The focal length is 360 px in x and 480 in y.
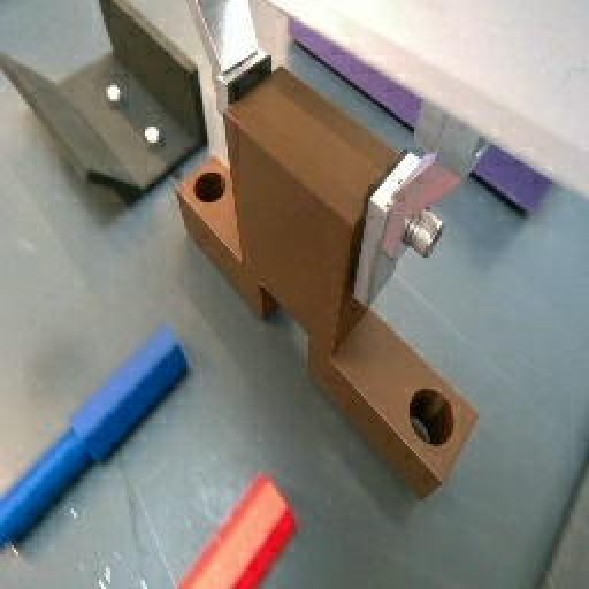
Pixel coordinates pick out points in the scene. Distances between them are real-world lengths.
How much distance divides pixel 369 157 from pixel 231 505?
134 mm

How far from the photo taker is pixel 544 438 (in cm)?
18.9

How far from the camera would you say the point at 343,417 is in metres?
0.191

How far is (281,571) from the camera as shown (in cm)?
16.2

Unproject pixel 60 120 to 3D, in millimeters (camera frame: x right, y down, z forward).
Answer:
(-148, -85, 232)

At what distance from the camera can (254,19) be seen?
1.113ft

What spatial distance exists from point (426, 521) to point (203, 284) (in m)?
0.155

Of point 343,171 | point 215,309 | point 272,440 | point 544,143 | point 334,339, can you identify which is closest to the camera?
point 544,143

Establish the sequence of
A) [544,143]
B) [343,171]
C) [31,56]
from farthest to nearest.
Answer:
1. [31,56]
2. [343,171]
3. [544,143]

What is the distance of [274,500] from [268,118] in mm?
118

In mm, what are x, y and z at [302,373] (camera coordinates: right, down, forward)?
(8, 33, 200)

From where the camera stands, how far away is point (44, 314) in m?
0.211

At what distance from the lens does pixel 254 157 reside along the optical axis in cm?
13.1

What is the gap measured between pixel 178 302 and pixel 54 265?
8.3cm

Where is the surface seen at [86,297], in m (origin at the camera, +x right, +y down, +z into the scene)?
(-0.122, 0.002, 0.216)

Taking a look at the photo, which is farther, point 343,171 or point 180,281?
point 180,281

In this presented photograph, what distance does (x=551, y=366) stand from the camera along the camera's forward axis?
0.205m

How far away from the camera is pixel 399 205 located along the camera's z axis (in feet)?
0.341

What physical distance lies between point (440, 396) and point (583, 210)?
186 millimetres

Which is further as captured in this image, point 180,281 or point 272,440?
point 180,281

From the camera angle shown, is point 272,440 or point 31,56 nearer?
point 272,440

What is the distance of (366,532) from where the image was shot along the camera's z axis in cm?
16.9
